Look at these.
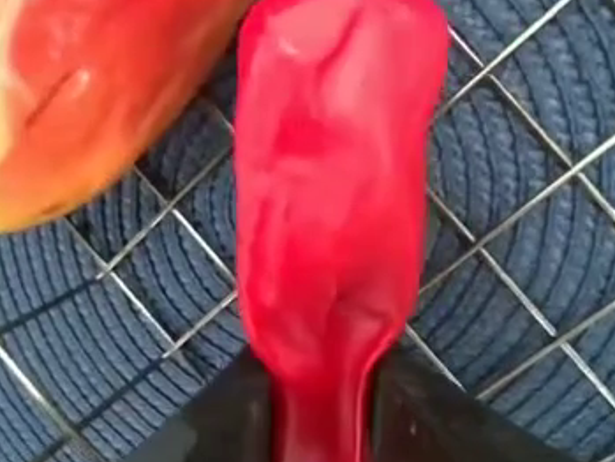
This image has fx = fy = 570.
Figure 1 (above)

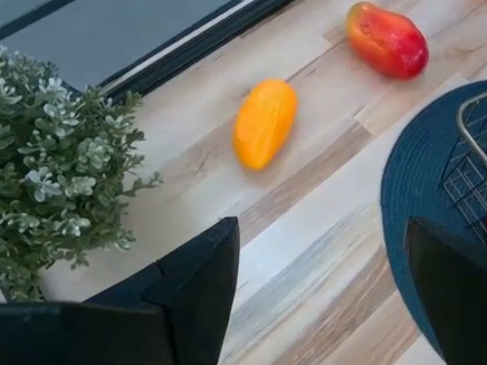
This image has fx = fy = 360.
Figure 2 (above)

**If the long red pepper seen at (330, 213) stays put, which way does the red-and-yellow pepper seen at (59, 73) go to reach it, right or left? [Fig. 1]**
Right

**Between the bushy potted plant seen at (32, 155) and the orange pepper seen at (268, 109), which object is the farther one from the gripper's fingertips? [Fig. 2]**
The orange pepper

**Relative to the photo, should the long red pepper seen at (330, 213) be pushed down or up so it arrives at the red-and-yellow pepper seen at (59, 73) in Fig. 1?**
Up

